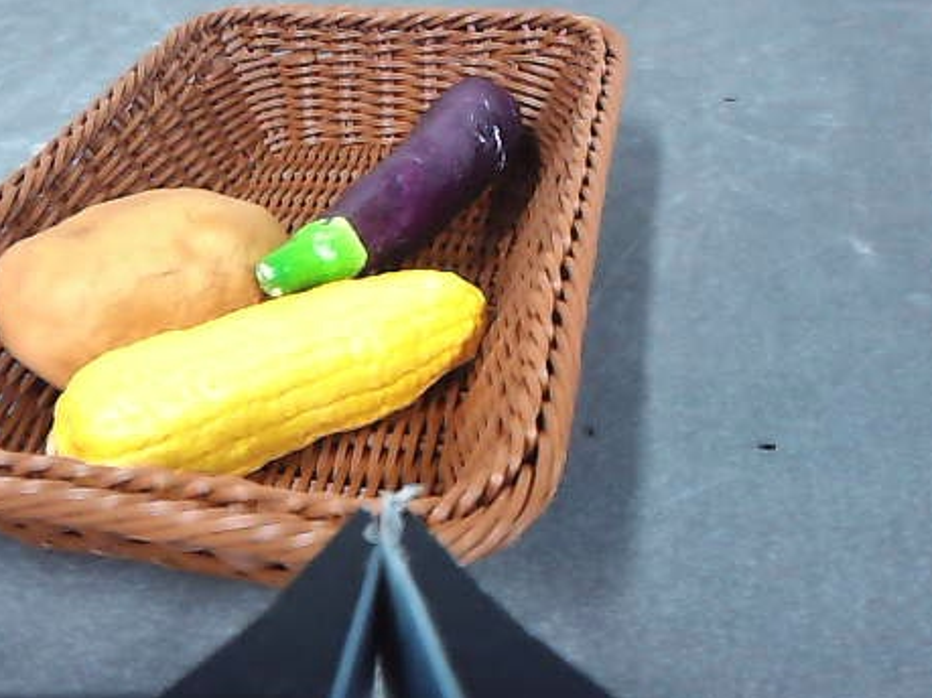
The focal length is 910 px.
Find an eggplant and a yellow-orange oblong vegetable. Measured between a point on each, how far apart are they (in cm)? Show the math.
Eggplant: at (447, 161), depth ≈ 31.5 cm
Yellow-orange oblong vegetable: at (222, 394), depth ≈ 23.6 cm
Offset in the image plane ≈ 9.9 cm
Depth offset = 31.5 - 23.6 = 7.9 cm
Total distance = √(offset in the image plane² + depth offset²) = √(9.9² + 7.9²) = 12.7 cm
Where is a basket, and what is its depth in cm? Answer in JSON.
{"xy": [267, 104], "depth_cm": 41.4}
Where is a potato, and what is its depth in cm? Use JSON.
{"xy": [137, 266], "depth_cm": 25.4}
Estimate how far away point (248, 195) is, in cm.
38.9
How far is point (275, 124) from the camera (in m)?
0.419
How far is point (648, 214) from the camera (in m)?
0.380
